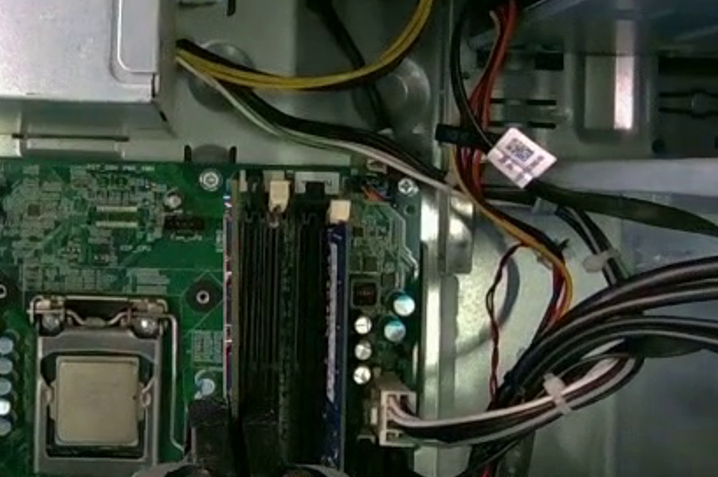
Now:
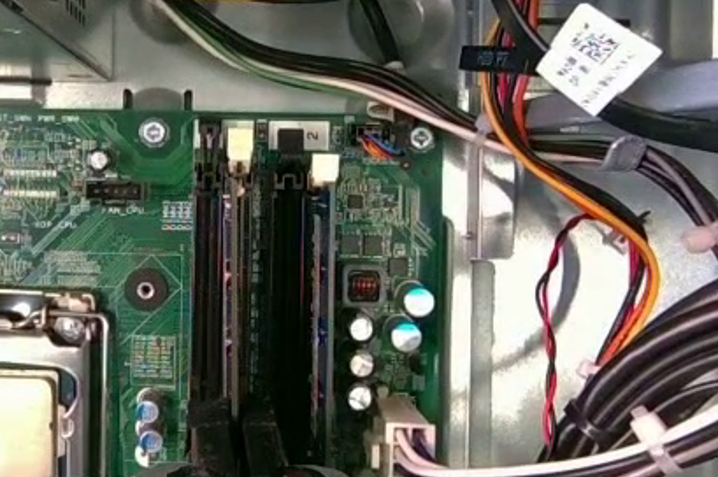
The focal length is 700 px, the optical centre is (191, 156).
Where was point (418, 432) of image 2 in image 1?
[404, 397]
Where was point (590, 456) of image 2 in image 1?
[517, 406]
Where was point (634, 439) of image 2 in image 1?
[545, 393]
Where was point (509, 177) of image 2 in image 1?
[469, 214]
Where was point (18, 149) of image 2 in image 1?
[107, 191]
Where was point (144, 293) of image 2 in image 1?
[202, 299]
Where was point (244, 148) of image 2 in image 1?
[282, 195]
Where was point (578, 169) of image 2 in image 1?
[516, 212]
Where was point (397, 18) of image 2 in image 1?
[388, 95]
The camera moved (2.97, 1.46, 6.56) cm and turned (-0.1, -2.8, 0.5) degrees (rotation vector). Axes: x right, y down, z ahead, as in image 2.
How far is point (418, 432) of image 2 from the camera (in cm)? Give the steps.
Same point in image 1: (404, 397)
Lens distortion: small
Without the rotation = (404, 397) rotated by (0.1, 2.8, -0.5) degrees = (444, 398)
Parallax in y = 398 - 432 = -34 px
Pixels from centre = 398 - 156 = 242 px
Depth = (focal length * move down - pixels from centre * move ahead) / parallax = (700 * 1.46 - 242 * 6.56) / (-34) = (1022 - 1587.52) / (-34) = -565.52 / (-34) = 16.6 cm
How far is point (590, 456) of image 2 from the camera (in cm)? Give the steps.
Same point in image 1: (517, 406)
Lens distortion: small
Without the rotation = (517, 406) rotated by (0.1, 2.8, -0.5) degrees = (562, 408)
Parallax in y = 408 - 456 = -48 px
Pixels from centre = 408 - 156 = 252 px
Depth = (focal length * move down - pixels from centre * move ahead) / parallax = (700 * 1.46 - 252 * 6.56) / (-48) = (1022 - 1653.12) / (-48) = -631.12 / (-48) = 13.1 cm
